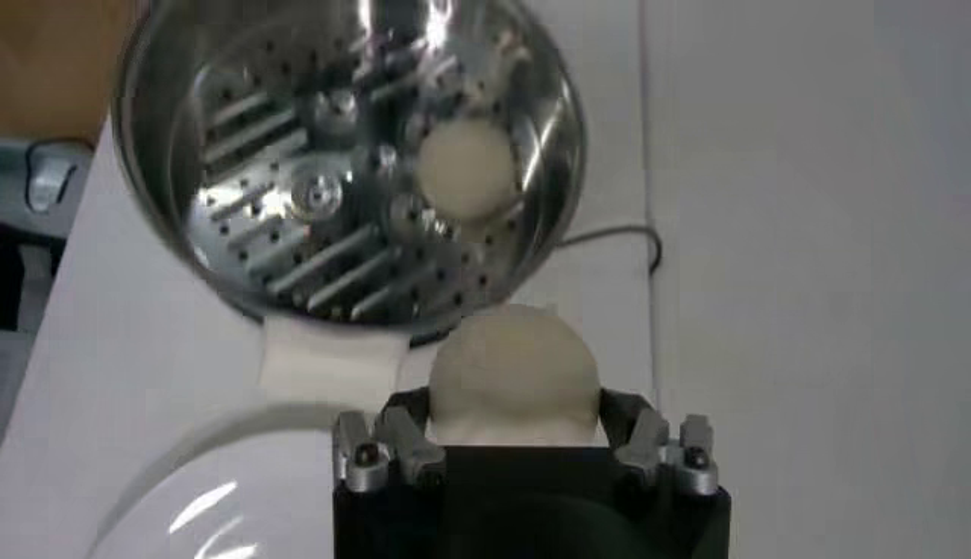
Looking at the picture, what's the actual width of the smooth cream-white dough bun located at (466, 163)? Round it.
I'd say 7 centimeters.
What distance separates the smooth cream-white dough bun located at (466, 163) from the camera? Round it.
Maybe 36 centimeters.
